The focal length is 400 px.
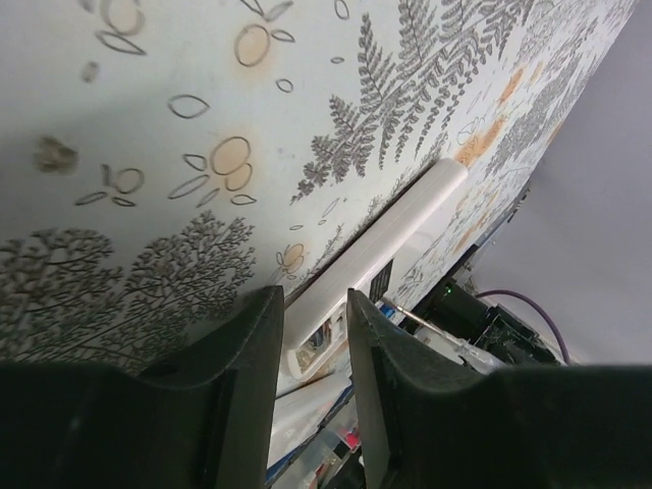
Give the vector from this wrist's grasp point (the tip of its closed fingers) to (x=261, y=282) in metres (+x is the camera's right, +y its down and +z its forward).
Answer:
(-0.018, -0.006, -0.010)

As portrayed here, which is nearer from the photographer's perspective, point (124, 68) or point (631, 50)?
point (124, 68)

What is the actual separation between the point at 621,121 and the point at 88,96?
66.5cm

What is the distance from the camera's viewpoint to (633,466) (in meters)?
0.029

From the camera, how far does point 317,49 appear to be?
0.093 m

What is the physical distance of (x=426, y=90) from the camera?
0.493 ft

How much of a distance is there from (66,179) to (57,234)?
0.011 metres

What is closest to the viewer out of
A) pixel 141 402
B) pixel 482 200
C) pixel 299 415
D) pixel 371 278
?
pixel 141 402

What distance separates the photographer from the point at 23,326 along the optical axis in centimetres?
7.5

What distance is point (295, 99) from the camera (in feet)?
0.318

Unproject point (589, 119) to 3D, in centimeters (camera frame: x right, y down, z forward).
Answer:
(38.3, -18.1, 55.7)

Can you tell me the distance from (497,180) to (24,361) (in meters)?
0.404

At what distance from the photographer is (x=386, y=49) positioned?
114 mm

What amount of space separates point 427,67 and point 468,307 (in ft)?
1.368

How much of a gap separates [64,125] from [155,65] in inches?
0.68

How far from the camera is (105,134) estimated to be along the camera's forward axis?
66 mm

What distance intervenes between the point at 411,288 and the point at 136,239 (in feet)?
1.042

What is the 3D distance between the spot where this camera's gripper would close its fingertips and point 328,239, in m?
0.025

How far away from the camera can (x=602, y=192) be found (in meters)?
0.596

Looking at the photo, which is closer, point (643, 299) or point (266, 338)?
point (266, 338)

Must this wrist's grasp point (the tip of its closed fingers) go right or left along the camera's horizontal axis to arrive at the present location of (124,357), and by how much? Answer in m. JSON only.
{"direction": "left", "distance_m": 0.050}

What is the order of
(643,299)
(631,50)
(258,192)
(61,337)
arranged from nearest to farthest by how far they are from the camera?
(61,337) → (258,192) → (631,50) → (643,299)

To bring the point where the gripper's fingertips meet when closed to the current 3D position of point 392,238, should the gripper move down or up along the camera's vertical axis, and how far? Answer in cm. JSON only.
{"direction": "up", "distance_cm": 2.2}

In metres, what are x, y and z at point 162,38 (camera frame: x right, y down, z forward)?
(-0.025, -0.034, 0.064)

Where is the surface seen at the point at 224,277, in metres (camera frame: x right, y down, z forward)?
(-0.028, 0.009, 0.119)

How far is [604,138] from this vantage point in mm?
556
